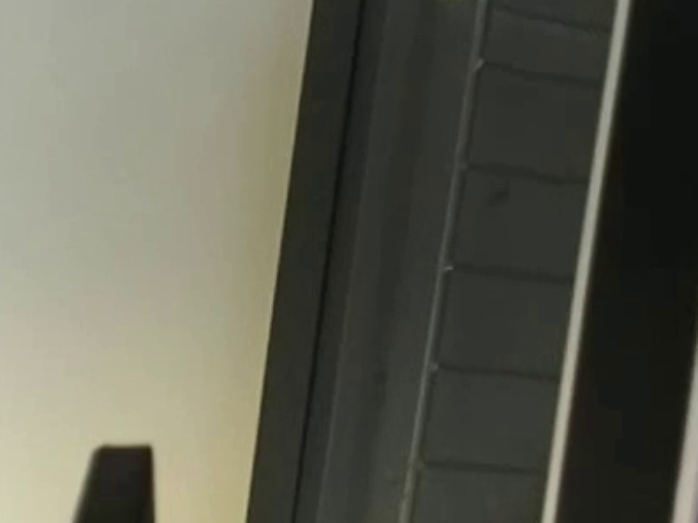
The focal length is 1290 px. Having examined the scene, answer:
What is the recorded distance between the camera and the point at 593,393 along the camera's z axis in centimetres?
22.1

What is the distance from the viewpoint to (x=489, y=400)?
318 mm

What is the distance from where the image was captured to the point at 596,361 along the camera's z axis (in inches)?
8.69

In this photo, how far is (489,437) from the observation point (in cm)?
31.9

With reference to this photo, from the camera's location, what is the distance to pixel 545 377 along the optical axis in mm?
321

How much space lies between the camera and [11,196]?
0.347 meters

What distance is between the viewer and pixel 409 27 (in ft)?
1.077

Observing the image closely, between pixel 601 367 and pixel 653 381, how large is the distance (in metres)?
0.012

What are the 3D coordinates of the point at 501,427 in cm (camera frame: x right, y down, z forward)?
(3.7, 4.1, 31.9)

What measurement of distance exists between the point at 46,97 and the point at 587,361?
0.612ft

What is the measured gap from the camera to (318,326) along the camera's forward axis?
1.184 feet

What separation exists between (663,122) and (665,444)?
5.1cm

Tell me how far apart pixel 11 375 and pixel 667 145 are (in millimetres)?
207

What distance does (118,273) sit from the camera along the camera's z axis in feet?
1.185

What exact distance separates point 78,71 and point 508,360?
0.140 m

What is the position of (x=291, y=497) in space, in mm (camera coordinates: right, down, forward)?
(-16, 68, 365)

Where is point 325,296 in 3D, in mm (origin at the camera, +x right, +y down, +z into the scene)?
(-7, 10, 359)
